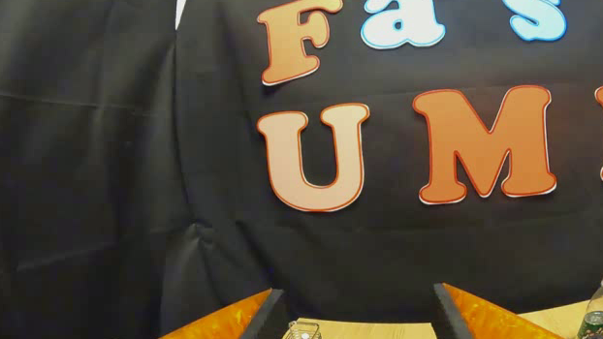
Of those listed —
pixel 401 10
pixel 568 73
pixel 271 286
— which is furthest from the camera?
pixel 271 286

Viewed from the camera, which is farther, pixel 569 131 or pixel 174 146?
pixel 174 146

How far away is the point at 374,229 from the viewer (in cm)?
71.9

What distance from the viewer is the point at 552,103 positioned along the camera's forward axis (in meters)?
0.509

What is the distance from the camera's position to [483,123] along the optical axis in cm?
58.6

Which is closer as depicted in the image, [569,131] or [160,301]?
[569,131]

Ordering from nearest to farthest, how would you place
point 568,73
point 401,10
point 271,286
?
point 568,73, point 401,10, point 271,286

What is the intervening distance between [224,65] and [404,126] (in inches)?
23.02

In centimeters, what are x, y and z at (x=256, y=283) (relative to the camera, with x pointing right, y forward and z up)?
(-14.6, 86.2, -38.7)

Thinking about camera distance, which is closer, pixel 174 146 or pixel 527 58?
pixel 527 58

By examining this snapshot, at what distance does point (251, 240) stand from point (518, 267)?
72.4 centimetres

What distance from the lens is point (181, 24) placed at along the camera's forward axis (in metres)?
0.982

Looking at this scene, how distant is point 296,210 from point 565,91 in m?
0.763

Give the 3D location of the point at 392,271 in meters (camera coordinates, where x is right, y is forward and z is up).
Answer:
(0.218, 0.709, -0.296)

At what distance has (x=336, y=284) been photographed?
2.541ft

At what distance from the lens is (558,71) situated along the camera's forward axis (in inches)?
19.41

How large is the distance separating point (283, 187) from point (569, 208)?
0.727 m

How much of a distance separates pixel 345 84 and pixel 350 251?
0.477 m

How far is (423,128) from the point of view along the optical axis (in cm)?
65.1

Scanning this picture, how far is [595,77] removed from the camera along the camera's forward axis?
0.445 metres

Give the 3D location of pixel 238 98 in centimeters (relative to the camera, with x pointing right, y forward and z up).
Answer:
(-18.9, 85.8, 23.0)

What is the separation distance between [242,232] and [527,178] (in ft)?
2.532

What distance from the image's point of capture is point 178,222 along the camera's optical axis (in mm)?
815
